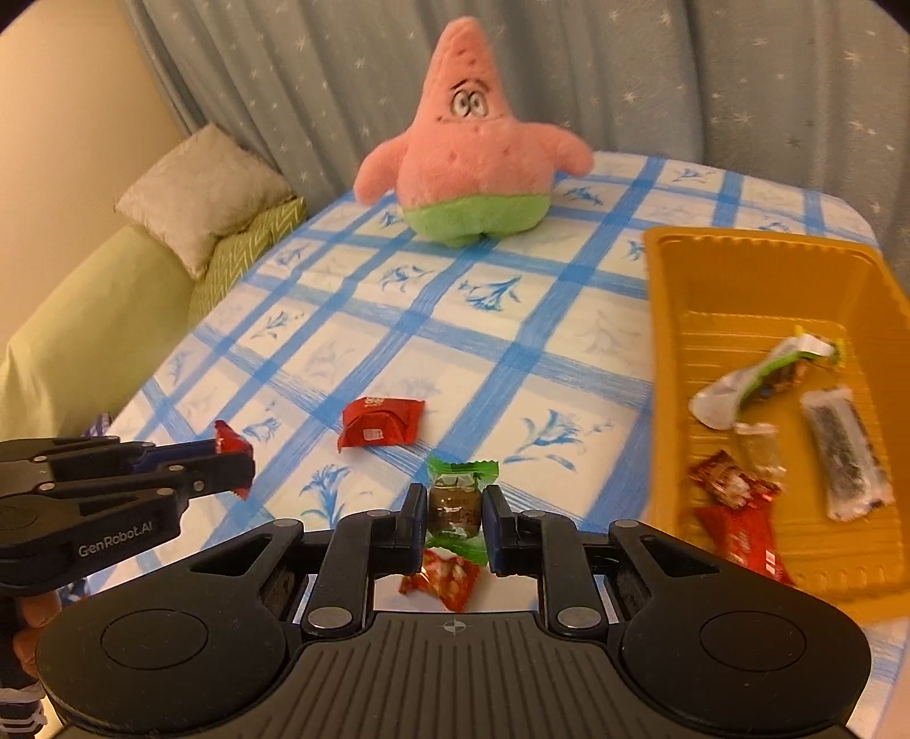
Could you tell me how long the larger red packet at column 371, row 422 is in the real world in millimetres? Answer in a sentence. The estimated length of the larger red packet at column 371, row 422 is 56 mm.
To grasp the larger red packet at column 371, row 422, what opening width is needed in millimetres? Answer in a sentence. Side to side, the width of the larger red packet at column 371, row 422 is about 35 mm.
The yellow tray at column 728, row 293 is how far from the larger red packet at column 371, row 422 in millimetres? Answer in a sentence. The real-world distance between the larger red packet at column 371, row 422 and the yellow tray at column 728, row 293 is approximately 291 mm.
